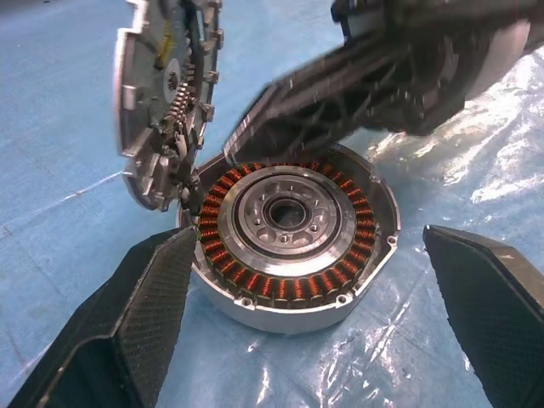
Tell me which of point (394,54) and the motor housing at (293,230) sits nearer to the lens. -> Pretty sure it's point (394,54).
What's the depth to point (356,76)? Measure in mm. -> Looks like 111 millimetres.
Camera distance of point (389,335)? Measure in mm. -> Looks like 138 millimetres.
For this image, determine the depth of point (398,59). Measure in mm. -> Point (398,59) sits about 113 millimetres away.
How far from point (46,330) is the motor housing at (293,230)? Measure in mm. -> It's about 110 millimetres.
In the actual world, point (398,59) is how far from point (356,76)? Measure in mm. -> Straight line: 16 millimetres.
